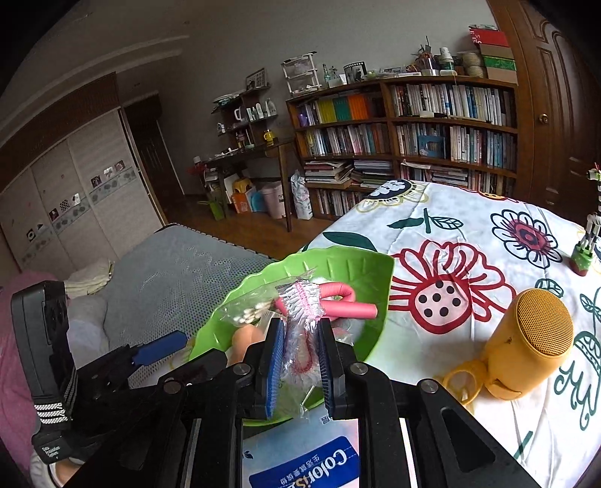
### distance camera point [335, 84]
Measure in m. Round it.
1.26 m

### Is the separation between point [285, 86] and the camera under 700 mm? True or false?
false

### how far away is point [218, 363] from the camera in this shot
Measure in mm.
147 mm

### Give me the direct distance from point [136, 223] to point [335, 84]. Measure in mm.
2843 mm

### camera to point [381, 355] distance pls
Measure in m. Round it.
0.20 m

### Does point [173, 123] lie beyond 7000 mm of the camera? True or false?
false

